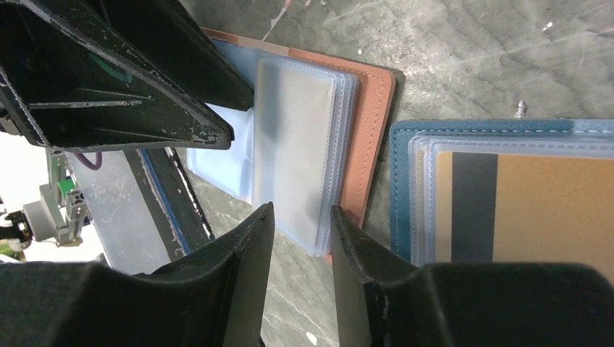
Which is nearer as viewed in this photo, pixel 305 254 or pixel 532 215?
pixel 532 215

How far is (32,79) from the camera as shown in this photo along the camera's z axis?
0.126 meters

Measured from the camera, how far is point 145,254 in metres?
0.437

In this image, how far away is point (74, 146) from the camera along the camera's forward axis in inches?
5.63

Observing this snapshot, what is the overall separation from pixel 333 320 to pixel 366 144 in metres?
0.117

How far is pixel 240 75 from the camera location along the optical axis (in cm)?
17.2

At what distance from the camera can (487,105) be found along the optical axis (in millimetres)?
104

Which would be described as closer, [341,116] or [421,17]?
[421,17]

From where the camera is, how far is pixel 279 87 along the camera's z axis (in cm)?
15.4

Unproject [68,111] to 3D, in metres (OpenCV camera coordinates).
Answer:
(-0.113, -0.028, 0.143)

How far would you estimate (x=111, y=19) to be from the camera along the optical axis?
15.5 cm

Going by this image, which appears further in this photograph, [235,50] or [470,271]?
[235,50]

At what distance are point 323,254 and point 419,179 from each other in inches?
2.90

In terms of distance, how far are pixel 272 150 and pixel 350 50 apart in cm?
6.6

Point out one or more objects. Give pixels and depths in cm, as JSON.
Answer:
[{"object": "navy holder", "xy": [405, 188], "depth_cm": 12.7}]

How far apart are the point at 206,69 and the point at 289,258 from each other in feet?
0.410

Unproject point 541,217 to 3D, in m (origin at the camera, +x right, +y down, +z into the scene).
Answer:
(0.066, 0.013, 0.089)

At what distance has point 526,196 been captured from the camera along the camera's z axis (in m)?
0.090
